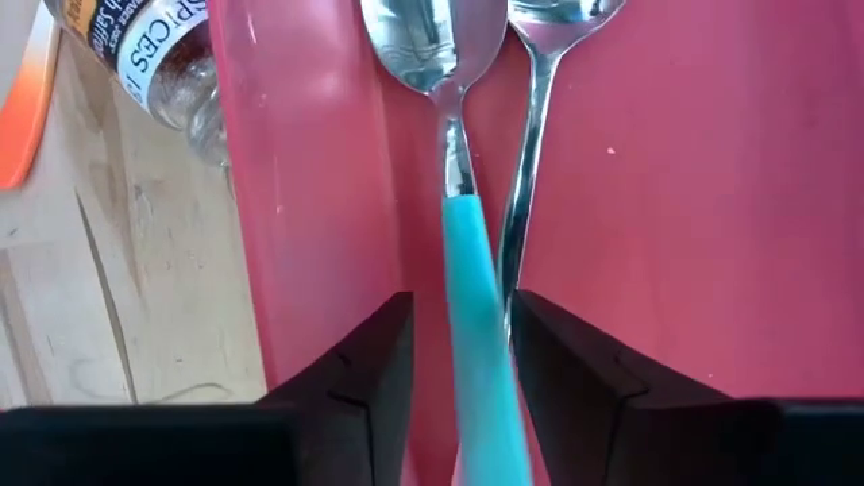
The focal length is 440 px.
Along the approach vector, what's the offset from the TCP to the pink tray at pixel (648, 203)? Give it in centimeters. 2.3
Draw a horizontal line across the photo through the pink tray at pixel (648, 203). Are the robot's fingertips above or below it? Below.
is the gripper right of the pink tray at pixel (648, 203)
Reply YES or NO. NO.
